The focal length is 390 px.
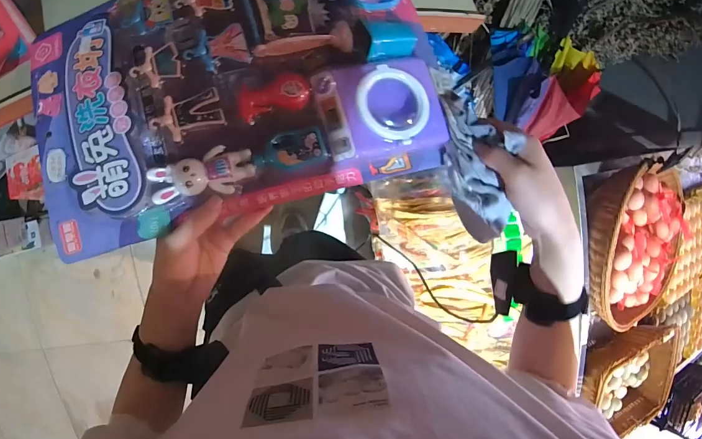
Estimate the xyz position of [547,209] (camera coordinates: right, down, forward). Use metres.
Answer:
(0.169, -0.012, 0.297)

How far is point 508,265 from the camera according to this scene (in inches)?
14.91

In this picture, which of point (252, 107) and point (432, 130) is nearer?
point (252, 107)

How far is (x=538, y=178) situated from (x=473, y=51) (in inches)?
25.39

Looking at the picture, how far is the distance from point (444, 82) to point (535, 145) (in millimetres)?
121

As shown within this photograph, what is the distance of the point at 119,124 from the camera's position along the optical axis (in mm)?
302

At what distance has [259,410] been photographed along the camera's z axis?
0.228m

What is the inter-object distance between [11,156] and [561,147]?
162.9cm

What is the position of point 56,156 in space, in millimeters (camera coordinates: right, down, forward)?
(-291, -73, 300)

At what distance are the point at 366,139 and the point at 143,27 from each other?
249mm

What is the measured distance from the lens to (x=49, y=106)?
29.7 centimetres

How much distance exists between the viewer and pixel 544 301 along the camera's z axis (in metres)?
0.343

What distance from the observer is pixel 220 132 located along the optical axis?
33.2cm

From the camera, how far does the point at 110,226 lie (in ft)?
1.023

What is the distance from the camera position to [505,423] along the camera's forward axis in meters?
0.202

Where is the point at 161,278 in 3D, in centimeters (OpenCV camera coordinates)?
(-17.2, 5.3, 31.7)

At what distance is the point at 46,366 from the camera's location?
1213mm

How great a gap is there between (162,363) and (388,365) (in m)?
0.209

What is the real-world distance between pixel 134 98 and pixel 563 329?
0.479 m
